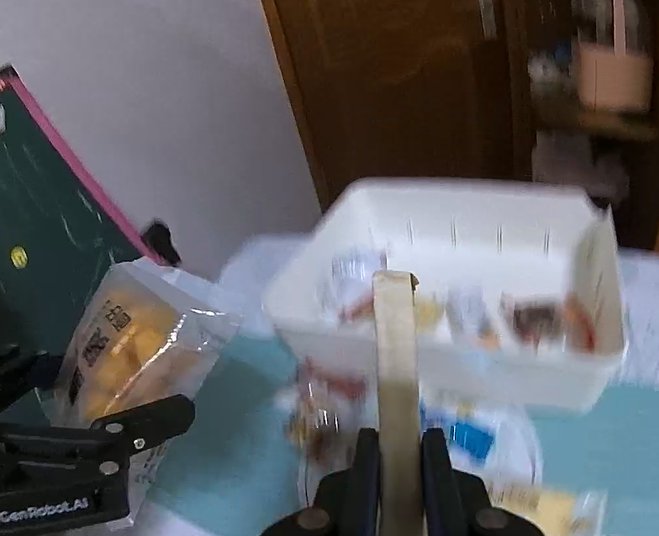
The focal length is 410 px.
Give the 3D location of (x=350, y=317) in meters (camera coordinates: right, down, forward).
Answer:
(0.021, 0.049, 0.402)

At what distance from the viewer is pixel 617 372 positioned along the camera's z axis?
29.7 cm

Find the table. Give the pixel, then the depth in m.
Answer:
(648, 440), 0.235 m

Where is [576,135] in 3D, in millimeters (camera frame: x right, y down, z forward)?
(769, -467, 1083)

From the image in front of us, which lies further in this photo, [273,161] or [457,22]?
[273,161]

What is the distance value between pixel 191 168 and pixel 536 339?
110.2 cm

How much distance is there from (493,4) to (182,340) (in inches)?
54.42

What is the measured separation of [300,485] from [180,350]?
21.9cm

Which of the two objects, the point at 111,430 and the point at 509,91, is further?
the point at 509,91

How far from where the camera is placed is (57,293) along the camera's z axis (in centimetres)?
59.5

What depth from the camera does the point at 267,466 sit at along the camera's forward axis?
335 millimetres

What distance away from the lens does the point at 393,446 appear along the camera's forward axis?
0.337ft

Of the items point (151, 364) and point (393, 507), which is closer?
point (393, 507)

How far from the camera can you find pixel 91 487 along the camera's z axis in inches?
3.93

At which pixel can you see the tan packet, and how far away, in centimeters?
(395, 408), 10.9 centimeters

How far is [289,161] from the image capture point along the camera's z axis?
1.64 m

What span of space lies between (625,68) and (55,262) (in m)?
1.19

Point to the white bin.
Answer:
(443, 340)

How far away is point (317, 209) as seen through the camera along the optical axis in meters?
1.86

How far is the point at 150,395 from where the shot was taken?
15.1cm
